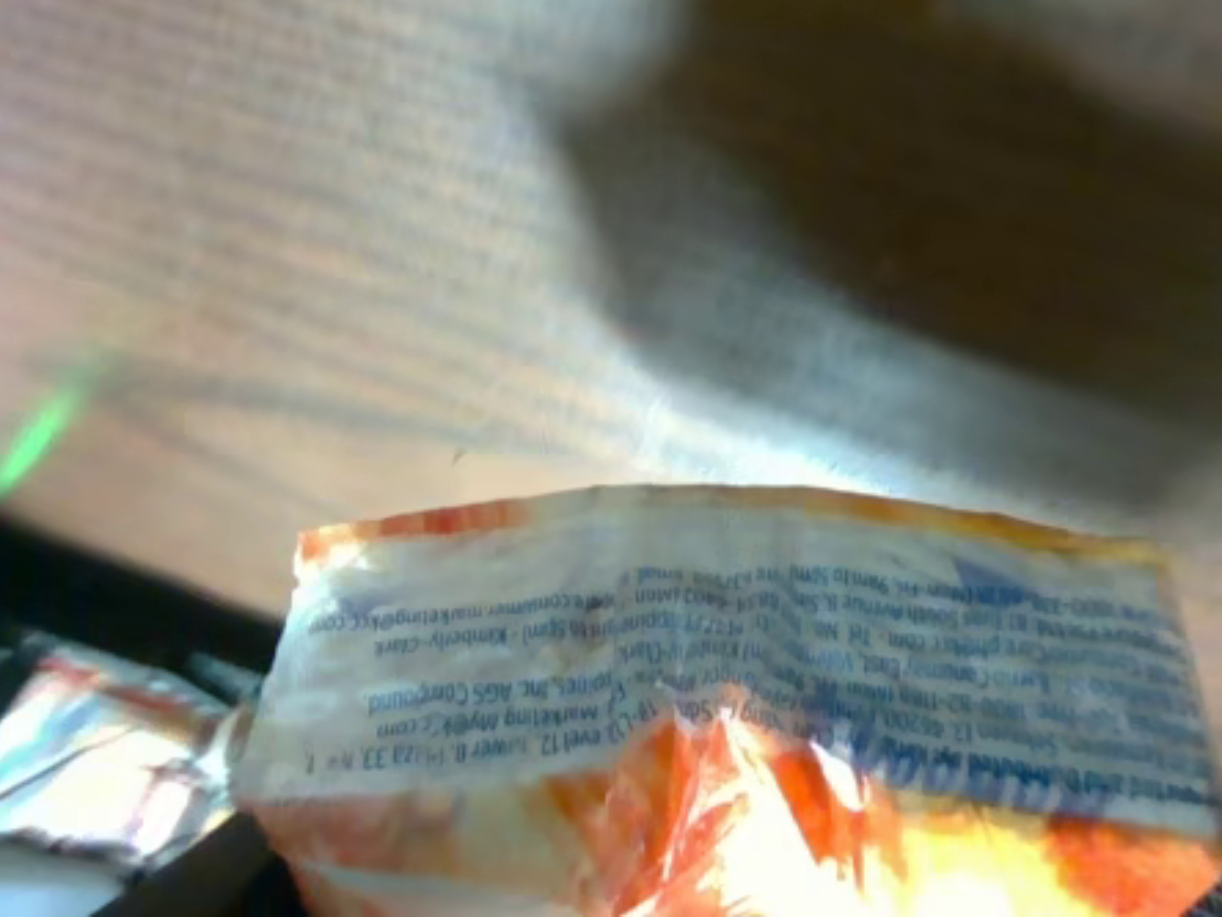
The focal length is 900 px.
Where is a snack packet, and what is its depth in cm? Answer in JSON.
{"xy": [645, 698], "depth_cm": 6.0}
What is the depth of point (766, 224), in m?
0.080
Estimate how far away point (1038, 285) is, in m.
0.077
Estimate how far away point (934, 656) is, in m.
0.063
